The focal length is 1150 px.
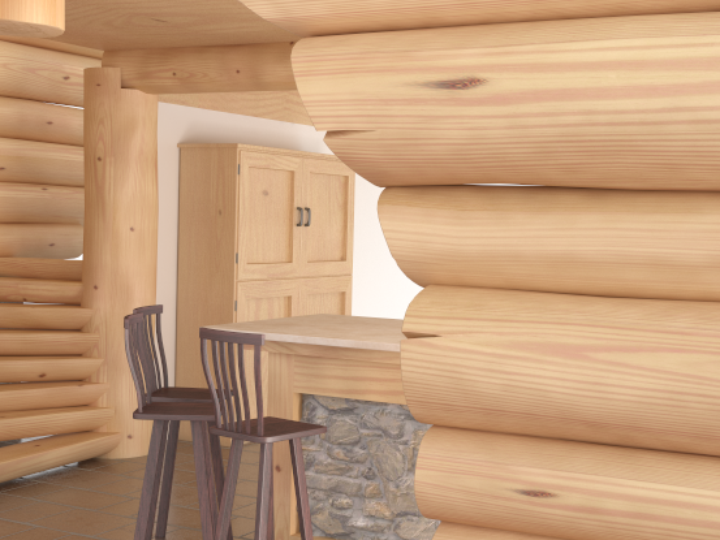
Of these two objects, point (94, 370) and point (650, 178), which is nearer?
point (650, 178)

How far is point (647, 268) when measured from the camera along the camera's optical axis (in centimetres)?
337

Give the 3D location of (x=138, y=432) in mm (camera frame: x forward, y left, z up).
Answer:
(8815, 1665, -1229)

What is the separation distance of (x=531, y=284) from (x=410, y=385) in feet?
1.64

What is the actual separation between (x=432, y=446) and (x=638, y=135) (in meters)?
1.18

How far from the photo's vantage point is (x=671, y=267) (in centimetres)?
333

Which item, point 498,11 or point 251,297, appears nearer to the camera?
point 498,11

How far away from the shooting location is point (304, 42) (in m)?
3.92

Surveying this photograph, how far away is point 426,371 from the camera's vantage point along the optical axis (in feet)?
11.8

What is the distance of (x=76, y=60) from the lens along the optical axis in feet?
32.9

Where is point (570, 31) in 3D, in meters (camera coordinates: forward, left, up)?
(3.39, -0.62, 0.71)

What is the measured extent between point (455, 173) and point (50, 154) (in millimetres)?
6881

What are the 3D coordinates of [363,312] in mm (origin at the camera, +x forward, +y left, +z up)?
(12125, -45, -451)

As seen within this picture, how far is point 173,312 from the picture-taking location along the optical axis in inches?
373

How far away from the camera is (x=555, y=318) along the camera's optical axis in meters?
3.43

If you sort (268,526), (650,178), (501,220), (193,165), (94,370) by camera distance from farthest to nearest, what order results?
(193,165), (94,370), (268,526), (501,220), (650,178)

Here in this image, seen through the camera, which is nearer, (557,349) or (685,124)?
(685,124)

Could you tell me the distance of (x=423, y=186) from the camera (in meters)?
3.84

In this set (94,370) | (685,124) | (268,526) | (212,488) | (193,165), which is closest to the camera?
(685,124)

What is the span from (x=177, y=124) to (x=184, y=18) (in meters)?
2.31

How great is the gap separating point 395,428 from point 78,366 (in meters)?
3.73

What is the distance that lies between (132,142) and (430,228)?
17.8ft

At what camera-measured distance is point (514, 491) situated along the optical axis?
348 cm
